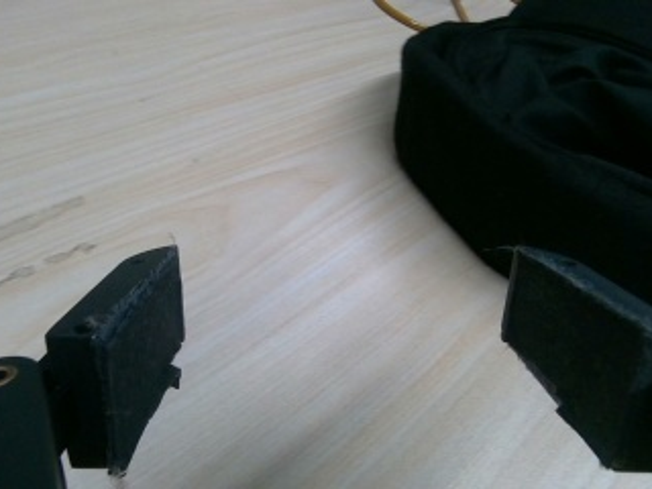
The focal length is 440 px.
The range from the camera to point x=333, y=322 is 17.5 centimeters.
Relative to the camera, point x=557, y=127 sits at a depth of 21.7 centimeters.
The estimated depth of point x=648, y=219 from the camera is 16.8 centimeters.
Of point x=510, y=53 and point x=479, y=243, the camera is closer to point x=479, y=243.
